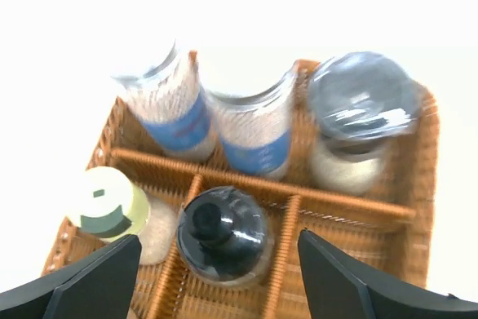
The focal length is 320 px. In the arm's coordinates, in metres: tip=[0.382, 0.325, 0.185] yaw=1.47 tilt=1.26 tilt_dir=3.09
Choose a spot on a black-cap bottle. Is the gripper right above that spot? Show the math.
Black-cap bottle: at (223, 233)
Going straight down, the gripper lands at: (230, 257)
Error right in the picture ≈ 0.000 m
Error up in the picture ≈ 0.008 m
Picture right, in the arm's axes = (cos(yaw), sin(yaw)) = (cos(1.47), sin(1.47)) = (0.101, 0.995)
Picture up, in the arm's axes = (-sin(yaw), cos(yaw)) = (-0.995, 0.101)
Move = error right × picture right + error up × picture up = 0.000 × (0.101, 0.995) + 0.008 × (-0.995, 0.101) = (-0.008, 0.001) m
Goal = tip + move = (0.382, 0.325) + (-0.008, 0.001) = (0.374, 0.326) m
Length of the move = √((-0.008)² + 0.001²) = 0.008 m
Lined up (within 0.02 m)? 0.008 < 0.02, so yes
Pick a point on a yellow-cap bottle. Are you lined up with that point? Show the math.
Yellow-cap bottle: at (108, 210)
Going straight down, the gripper lands at: (230, 257)
Error right in the picture ≈ -0.083 m
Error up in the picture ≈ 0.035 m
Picture right, in the arm's axes = (cos(yaw), sin(yaw)) = (cos(1.47), sin(1.47)) = (0.101, 0.995)
Picture up, in the arm's axes = (-sin(yaw), cos(yaw)) = (-0.995, 0.101)
Move = error right × picture right + error up × picture up = -0.083 × (0.101, 0.995) + 0.035 × (-0.995, 0.101) = (-0.043, -0.079) m
Goal = tip + move = (0.382, 0.325) + (-0.043, -0.079) = (0.339, 0.246) m
Length of the move = √((-0.043)² + (-0.079)²) = 0.090 m
Lined up (within 0.02 m)? 0.090 ≥ 0.02, so no
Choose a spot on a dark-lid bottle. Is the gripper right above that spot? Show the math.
Dark-lid bottle: at (362, 98)
Going straight down, the gripper lands at: (230, 257)
Error right in the picture ≈ 0.082 m
Error up in the picture ≈ 0.086 m
Picture right, in the arm's axes = (cos(yaw), sin(yaw)) = (cos(1.47), sin(1.47)) = (0.101, 0.995)
Picture up, in the arm's axes = (-sin(yaw), cos(yaw)) = (-0.995, 0.101)
Move = error right × picture right + error up × picture up = 0.082 × (0.101, 0.995) + 0.086 × (-0.995, 0.101) = (-0.077, 0.090) m
Goal = tip + move = (0.382, 0.325) + (-0.077, 0.090) = (0.305, 0.415) m
Length of the move = √((-0.077)² + 0.090²) = 0.118 m
Lined up (within 0.02 m)? 0.118 ≥ 0.02, so no
